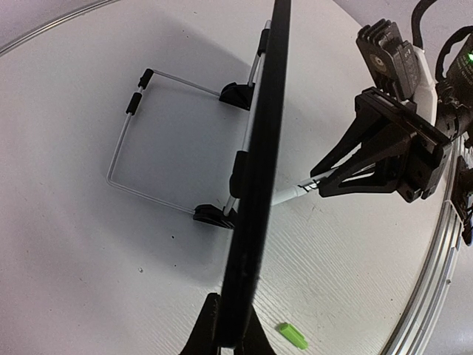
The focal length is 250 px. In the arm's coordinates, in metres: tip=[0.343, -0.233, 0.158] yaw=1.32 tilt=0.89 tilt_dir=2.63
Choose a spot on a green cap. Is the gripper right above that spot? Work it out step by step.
Green cap: at (286, 329)
Where the gripper would land: (183, 284)
Offset right in the image ≈ 0.112 m
Offset up in the image ≈ -0.054 m
Image right, in the arm's axes = (cos(yaw), sin(yaw)) = (cos(1.32), sin(1.32)) = (0.248, 0.969)
Image up, in the arm's axes = (-sin(yaw), cos(yaw)) = (-0.969, 0.248)
Move = offset right × image right + offset up × image up = 0.112 × (0.248, 0.969) + (-0.054) × (-0.969, 0.248) = (0.080, 0.095) m
Goal = tip + move = (0.343, -0.233) + (0.080, 0.095) = (0.423, -0.138) m
Length of the move = √(0.080² + 0.095²) = 0.124 m
Lined up (within 0.02 m)? 0.124 ≥ 0.02, so no
